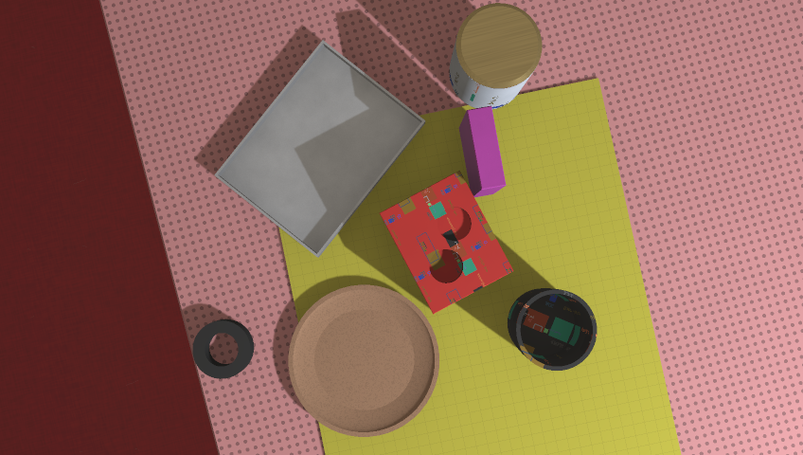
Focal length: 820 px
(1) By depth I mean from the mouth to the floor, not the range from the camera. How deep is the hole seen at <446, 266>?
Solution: 1.5 cm
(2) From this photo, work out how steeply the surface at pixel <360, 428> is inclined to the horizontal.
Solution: 27°
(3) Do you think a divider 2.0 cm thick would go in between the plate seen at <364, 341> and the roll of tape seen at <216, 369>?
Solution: Yes
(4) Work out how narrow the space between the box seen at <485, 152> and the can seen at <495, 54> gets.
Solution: 1.4 cm
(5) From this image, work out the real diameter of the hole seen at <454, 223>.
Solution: 3.1 cm
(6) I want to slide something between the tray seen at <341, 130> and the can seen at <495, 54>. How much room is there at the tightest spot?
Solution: 4.1 cm
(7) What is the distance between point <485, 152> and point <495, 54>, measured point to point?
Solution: 8.3 cm
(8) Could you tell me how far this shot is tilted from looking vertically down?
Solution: 2°
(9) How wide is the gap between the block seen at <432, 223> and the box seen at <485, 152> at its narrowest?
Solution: 0.5 cm
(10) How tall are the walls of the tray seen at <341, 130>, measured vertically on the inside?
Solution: 1.3 cm
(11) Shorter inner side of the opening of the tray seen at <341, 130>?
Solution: 12.3 cm
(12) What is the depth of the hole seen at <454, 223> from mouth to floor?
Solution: 0.6 cm
